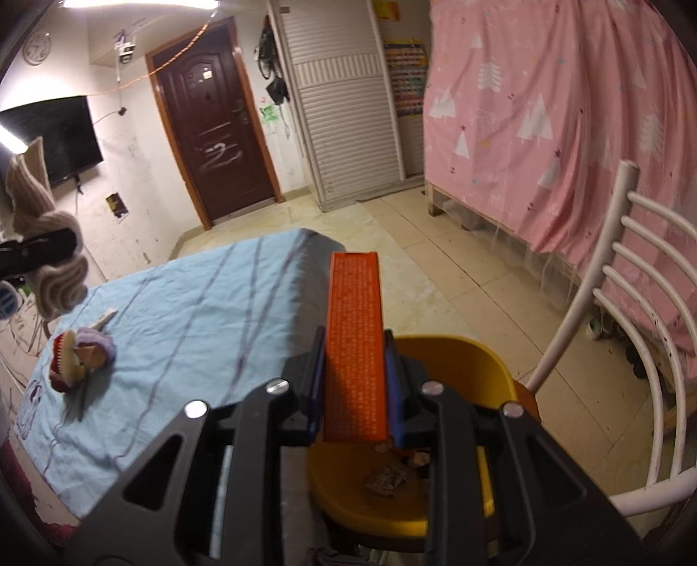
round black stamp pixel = Not found
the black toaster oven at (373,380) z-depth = Not in frame
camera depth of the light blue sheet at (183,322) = 23.2 cm
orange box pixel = (355,344)
